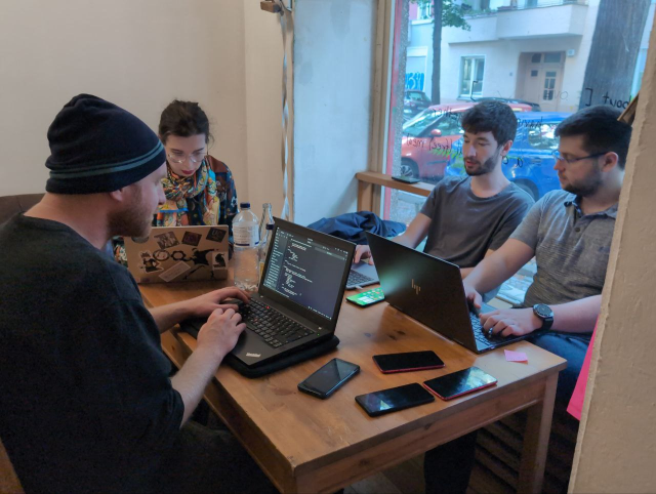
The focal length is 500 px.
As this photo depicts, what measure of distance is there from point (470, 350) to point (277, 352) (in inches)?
18.5

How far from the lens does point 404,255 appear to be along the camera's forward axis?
128 cm

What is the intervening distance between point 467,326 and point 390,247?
0.29 metres

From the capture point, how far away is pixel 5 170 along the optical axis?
2518mm

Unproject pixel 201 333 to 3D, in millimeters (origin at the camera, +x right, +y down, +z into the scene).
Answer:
(-302, 207, 1195)

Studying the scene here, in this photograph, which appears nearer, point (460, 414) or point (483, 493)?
point (460, 414)

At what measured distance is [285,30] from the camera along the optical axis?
8.36 ft

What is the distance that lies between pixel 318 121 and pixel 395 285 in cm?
157

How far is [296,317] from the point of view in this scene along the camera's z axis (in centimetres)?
130

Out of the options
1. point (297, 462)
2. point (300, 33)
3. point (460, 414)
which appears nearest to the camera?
point (297, 462)

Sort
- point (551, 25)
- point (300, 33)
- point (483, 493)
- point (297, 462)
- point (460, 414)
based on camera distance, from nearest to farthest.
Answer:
1. point (297, 462)
2. point (460, 414)
3. point (483, 493)
4. point (551, 25)
5. point (300, 33)

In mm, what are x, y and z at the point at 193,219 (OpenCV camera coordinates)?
(-541, -109, 2012)

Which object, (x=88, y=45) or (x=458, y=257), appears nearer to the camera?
(x=458, y=257)

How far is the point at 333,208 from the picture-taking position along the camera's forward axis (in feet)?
9.75

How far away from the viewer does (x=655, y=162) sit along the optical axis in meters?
0.58

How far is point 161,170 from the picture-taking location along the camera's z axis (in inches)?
45.6

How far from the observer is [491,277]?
5.94 feet

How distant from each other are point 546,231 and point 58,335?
153cm

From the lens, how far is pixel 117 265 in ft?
3.15

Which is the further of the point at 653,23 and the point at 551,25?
the point at 551,25

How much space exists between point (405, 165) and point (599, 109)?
132cm

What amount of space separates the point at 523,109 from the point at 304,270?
1.37 m

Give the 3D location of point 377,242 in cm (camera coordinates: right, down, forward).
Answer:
(14, -1, 138)
